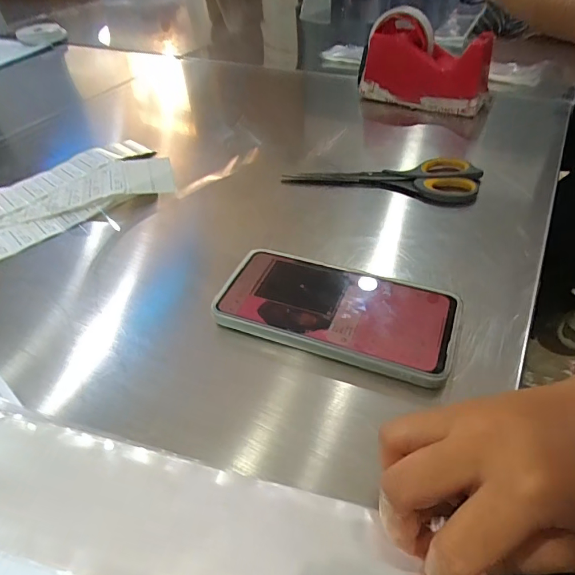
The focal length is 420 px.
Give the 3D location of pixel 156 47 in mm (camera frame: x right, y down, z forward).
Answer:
(-481, -879, 1536)

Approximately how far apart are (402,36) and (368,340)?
480 mm

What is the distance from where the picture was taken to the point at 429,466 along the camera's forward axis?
171mm

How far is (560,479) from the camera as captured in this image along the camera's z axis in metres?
0.15

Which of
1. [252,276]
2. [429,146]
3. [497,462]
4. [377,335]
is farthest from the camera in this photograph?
[429,146]

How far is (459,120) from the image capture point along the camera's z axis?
543 mm

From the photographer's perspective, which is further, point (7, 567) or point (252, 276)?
point (252, 276)

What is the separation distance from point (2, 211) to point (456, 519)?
1.584 feet

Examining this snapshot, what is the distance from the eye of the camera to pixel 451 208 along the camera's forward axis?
1.334ft

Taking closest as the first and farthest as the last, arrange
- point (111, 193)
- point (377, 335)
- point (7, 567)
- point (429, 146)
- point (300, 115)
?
1. point (7, 567)
2. point (377, 335)
3. point (111, 193)
4. point (429, 146)
5. point (300, 115)

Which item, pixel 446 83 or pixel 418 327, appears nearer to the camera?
pixel 418 327

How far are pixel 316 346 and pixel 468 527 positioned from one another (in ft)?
0.46

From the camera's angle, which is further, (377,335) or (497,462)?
(377,335)

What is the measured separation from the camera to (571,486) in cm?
14.9

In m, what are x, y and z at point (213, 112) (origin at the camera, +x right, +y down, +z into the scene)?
(-0.171, -0.403, 0.967)

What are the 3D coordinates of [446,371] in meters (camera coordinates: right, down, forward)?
(0.097, 0.051, 0.255)

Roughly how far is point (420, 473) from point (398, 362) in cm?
9.7

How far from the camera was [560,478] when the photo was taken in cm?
15.1

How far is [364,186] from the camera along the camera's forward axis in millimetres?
436

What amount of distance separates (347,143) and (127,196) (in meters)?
0.26

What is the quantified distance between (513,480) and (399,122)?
53.8 centimetres

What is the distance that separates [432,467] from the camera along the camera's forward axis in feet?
0.56

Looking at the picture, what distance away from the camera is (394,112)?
598 mm
